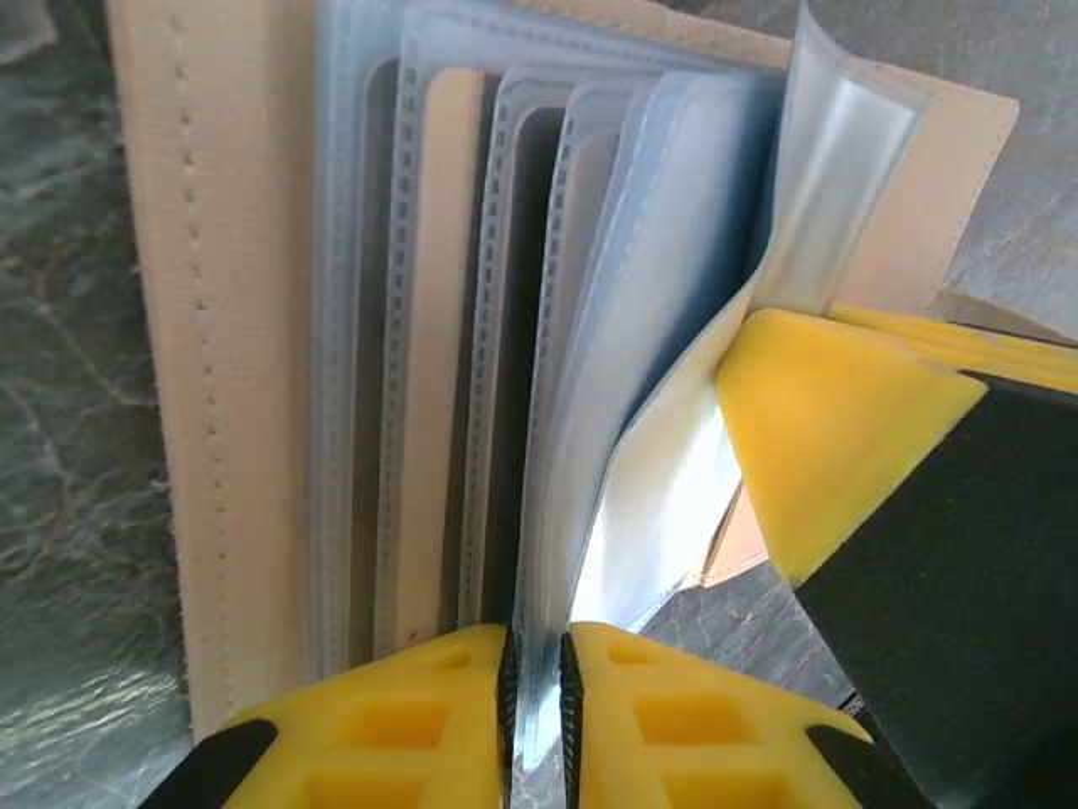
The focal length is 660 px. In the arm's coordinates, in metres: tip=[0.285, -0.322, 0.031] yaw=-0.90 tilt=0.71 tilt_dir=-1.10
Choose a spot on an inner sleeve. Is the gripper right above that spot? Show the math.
Inner sleeve: pixel (581, 508)
Spot straight below the gripper: (520, 632)
Error right in the image ≈ 0.016 m
Error up in the image ≈ 0.013 m
Image right, in the arm's axes = (cos(yaw), sin(yaw)) = (cos(-0.90), sin(-0.90)) = (0.622, -0.783)
Image up, in the arm's axes = (-sin(yaw), cos(yaw)) = (0.783, 0.622)
Move = error right · image right + error up · image up = 0.016 · (0.622, -0.783) + 0.013 · (0.783, 0.622) = (0.020, -0.004) m
Target = tip + move = (0.285, -0.322) + (0.020, -0.004) = (0.305, -0.326) m
Length of the move = √(0.020² + (-0.004)²) = 0.02040 m
Lined up (within 0.02 m)? 0.02040 ≥ 0.02, so no
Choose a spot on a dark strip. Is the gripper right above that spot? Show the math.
Dark strip: pixel (519, 337)
Spot straight below the gripper: (520, 632)
Error right in the image ≈ 0.010 m
Error up in the image ≈ 0.040 m
Image right, in the arm's axes = (cos(yaw), sin(yaw)) = (cos(-0.90), sin(-0.90)) = (0.622, -0.783)
Image up, in the arm's axes = (-sin(yaw), cos(yaw)) = (0.783, 0.622)
Move = error right · image right + error up · image up = 0.010 · (0.622, -0.783) + 0.040 · (0.783, 0.622) = (0.038, 0.017) m
Target = tip + move = (0.285, -0.322) + (0.038, 0.017) = (0.323, -0.305) m
Length of the move = √(0.038² + 0.017²) = 0.042 m
Lined up (within 0.02 m)? 0.042 ≥ 0.02, so no
